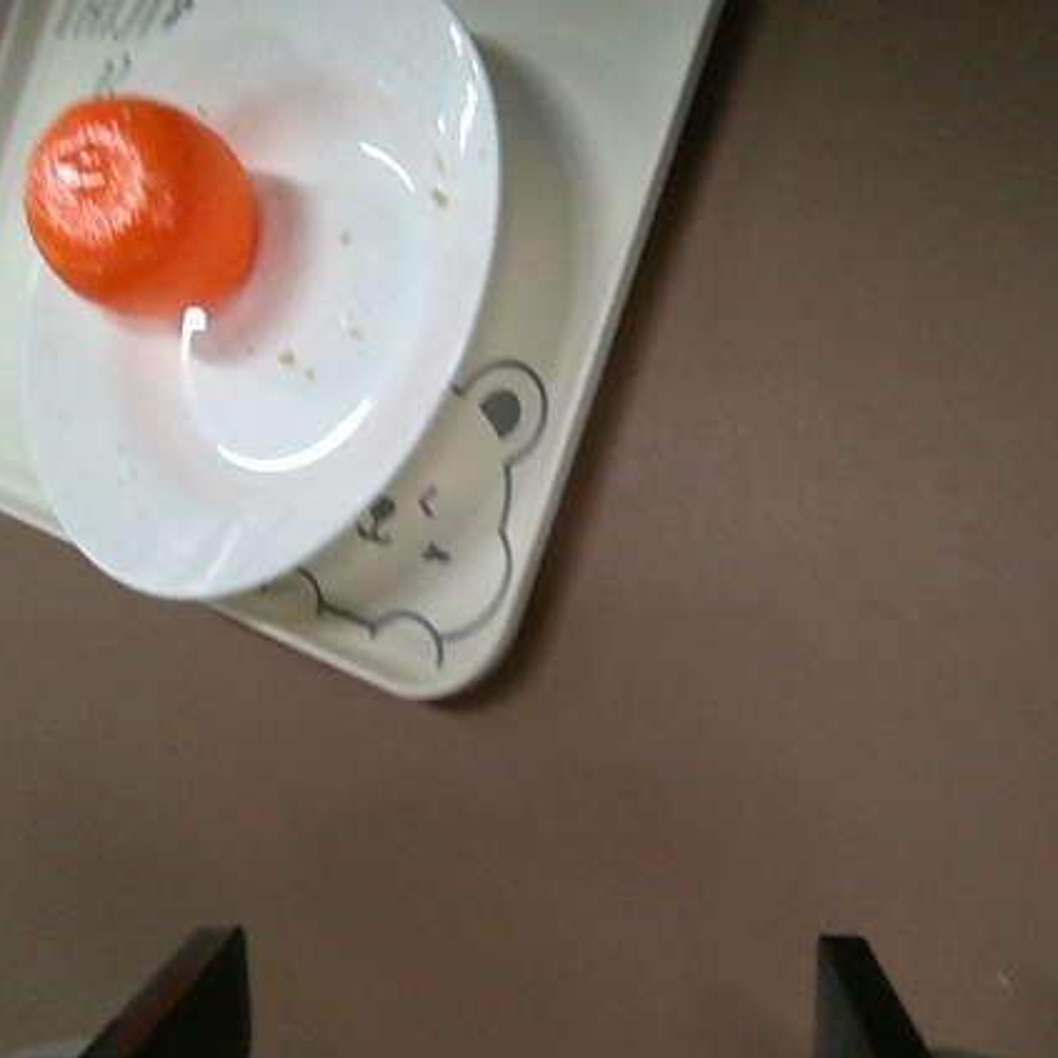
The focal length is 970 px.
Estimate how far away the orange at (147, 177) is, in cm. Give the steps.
Actual span ≈ 7.1 cm
Endpoints: (120, 313), (162, 104)
Span in pixels = √((162 − 120)² + (313 − 104)²) = 213 px
Depth = focal length × actual span / span in pixels = 970 × 7.1 / 213 = 32.3 cm
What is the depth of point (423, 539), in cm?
32.0
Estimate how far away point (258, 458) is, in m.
0.349
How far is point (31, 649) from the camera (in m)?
0.417
